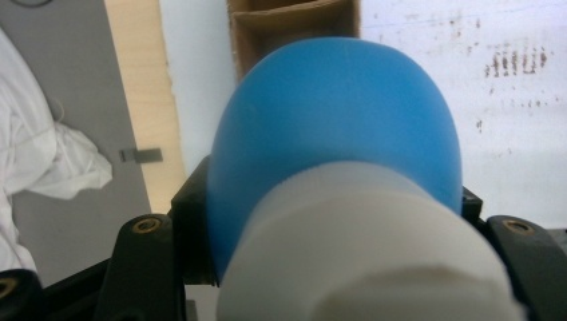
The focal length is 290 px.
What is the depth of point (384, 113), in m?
0.084
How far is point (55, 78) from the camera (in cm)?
111.3
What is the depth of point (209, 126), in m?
0.424
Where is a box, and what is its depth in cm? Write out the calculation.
Location: (270, 16)
Edges: (231, 40), (357, 31)
Apparent size = √((357 − 231)² + (40 − 31)²) = 126 px
Real size ≈ 9.8 cm
Distance from the camera = focal length × real size / apparent size = 290 × 9.8 / 126 = 22.6 cm
